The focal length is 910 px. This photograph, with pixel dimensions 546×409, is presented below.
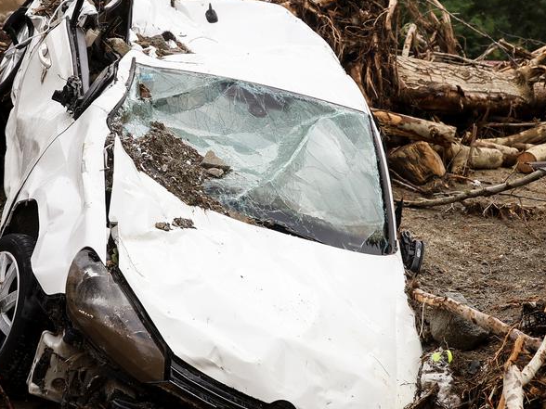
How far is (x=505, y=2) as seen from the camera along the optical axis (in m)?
33.2

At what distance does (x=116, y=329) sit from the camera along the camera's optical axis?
4014mm

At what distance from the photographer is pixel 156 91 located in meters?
5.36

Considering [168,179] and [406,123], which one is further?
[406,123]

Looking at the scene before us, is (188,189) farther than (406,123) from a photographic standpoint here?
No

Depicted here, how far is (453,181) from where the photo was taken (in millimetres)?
9156

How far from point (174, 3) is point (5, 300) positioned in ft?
8.81

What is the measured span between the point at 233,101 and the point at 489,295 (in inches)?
85.7

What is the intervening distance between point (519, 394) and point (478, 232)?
406 cm

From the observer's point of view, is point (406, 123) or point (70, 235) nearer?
point (70, 235)

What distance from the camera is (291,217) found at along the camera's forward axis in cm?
494

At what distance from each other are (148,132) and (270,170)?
0.71 m

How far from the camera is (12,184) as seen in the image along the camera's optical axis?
231 inches

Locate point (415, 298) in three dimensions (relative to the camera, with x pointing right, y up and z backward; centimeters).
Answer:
(86, -57, -550)

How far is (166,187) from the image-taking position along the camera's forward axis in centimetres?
473

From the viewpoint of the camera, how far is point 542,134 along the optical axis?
10627mm

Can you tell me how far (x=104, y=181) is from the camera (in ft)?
15.2

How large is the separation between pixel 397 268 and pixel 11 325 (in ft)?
7.00

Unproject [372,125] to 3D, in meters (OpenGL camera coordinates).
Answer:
(0.63, 0.49, -5.91)

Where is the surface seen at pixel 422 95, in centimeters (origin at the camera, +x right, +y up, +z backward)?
(160, 117, -1008)

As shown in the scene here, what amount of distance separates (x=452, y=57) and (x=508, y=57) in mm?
1976
